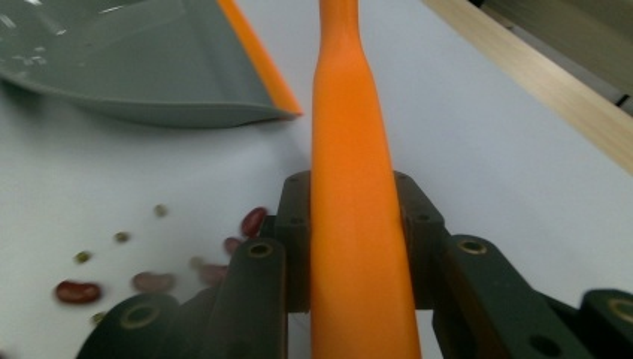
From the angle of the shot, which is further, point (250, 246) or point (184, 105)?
point (184, 105)

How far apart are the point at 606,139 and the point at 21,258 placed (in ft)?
1.185

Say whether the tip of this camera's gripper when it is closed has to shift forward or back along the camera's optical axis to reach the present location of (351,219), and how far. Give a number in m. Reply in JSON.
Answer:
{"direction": "back", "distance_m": 0.034}

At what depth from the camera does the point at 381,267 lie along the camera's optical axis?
72 mm

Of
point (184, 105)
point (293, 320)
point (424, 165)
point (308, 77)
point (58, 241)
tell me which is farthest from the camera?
point (308, 77)

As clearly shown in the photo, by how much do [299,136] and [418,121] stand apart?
0.257 ft

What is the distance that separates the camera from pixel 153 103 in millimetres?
158

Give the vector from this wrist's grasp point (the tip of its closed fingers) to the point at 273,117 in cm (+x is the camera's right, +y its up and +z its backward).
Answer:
(-3.3, 4.2, -7.7)

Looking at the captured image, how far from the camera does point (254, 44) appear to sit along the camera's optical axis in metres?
0.235

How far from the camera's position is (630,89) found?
1.006m

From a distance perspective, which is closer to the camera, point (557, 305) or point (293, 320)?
point (557, 305)

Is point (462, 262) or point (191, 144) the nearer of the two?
point (462, 262)

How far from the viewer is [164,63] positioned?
21.4 centimetres

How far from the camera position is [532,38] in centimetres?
119.4

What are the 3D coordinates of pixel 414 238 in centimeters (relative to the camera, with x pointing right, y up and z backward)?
(2.3, -1.4, -7.6)

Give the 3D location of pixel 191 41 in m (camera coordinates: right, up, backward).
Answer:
(-0.089, 0.098, -0.231)

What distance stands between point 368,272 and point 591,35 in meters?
1.398

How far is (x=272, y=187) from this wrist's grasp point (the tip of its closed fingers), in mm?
60

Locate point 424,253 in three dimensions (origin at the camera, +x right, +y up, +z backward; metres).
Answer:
(0.026, -0.018, -0.077)

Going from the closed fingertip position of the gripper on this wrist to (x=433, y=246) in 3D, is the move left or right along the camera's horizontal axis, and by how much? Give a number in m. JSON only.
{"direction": "right", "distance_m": 0.019}

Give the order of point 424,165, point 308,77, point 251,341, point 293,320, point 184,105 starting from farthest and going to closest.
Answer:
point 308,77 > point 424,165 > point 184,105 > point 293,320 > point 251,341

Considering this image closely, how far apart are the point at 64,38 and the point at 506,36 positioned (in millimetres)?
382

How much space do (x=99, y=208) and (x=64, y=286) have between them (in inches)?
1.45

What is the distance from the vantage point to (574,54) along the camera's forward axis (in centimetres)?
110.2

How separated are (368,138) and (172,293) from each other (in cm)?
9.9

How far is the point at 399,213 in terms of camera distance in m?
0.082

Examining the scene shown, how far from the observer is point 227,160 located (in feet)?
0.564
